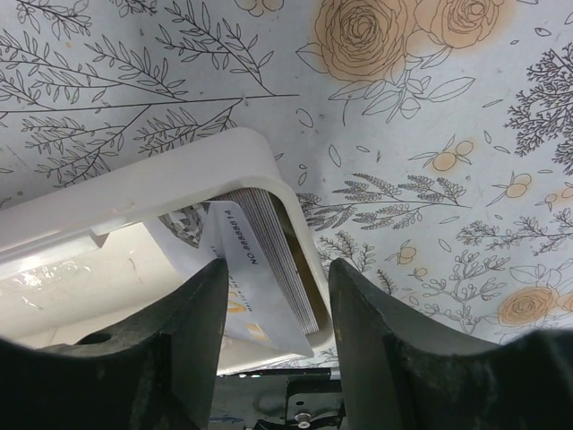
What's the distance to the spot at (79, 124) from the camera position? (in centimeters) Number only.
17.1
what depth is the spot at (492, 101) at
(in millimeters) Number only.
178
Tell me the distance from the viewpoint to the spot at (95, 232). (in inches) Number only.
4.9
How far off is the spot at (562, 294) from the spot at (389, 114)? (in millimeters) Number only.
190
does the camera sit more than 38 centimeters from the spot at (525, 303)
No.
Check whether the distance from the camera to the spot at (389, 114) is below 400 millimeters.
Yes.
